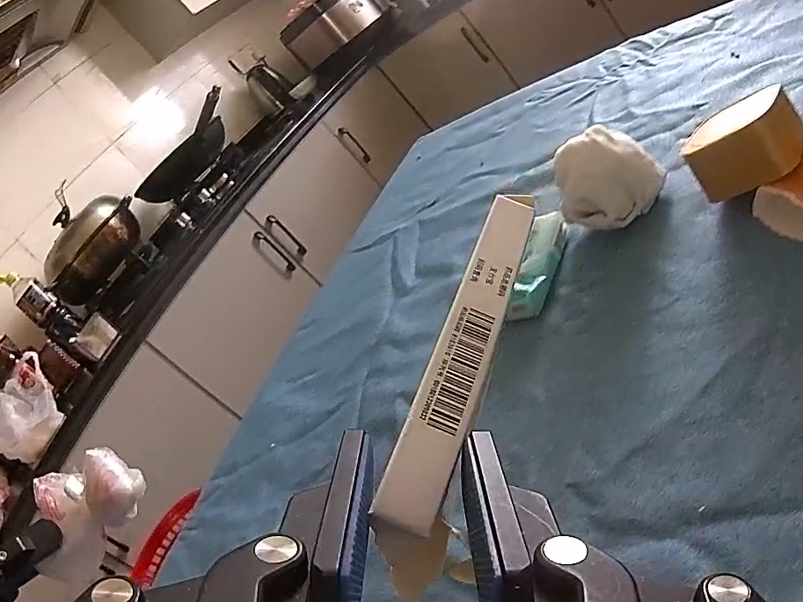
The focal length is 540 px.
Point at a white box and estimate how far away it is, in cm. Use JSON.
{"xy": [408, 502], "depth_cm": 11.0}
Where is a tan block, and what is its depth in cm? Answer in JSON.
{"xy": [745, 144], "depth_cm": 21.5}
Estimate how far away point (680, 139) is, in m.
0.330
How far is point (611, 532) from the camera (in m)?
0.186
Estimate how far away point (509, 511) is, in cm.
9.0
